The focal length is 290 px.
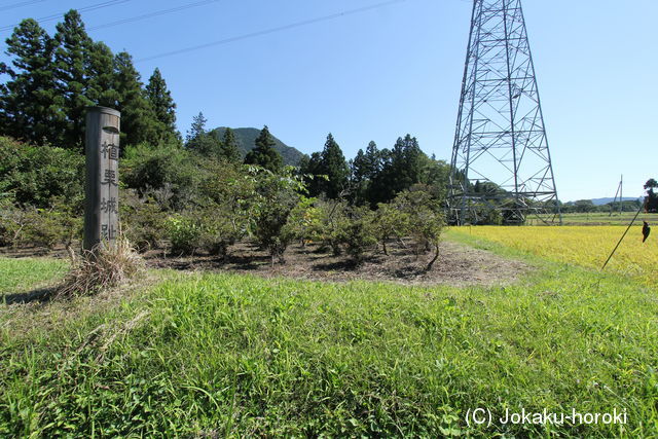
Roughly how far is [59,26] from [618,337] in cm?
3523

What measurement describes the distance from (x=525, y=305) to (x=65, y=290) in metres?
4.78

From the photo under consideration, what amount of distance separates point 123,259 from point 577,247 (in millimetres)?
11808

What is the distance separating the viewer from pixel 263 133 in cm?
3478

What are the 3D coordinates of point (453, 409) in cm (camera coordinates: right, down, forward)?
(73, 111, 167)

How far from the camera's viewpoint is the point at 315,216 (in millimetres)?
8195

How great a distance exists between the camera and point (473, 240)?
12.0 meters

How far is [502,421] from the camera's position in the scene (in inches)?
63.1

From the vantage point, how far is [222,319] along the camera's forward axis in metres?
2.37

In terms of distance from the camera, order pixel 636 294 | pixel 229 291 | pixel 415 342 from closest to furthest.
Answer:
pixel 415 342, pixel 229 291, pixel 636 294

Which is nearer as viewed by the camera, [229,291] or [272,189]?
[229,291]

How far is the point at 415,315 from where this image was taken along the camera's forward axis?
8.48ft

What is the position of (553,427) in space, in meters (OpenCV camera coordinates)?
(1.22, 1.13, 1.56)

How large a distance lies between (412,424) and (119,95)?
97.9ft

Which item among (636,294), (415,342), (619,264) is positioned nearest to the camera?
(415,342)

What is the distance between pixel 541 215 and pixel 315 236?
23.0m

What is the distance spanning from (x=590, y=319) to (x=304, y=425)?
270 centimetres

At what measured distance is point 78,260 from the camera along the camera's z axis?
314 cm

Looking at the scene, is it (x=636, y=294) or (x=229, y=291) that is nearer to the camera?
(x=229, y=291)

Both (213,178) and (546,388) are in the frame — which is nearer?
(546,388)

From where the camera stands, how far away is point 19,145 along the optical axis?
14312 mm

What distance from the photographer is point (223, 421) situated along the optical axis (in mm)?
1664

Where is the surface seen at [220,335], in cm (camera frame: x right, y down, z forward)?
(-84, 90, 221)
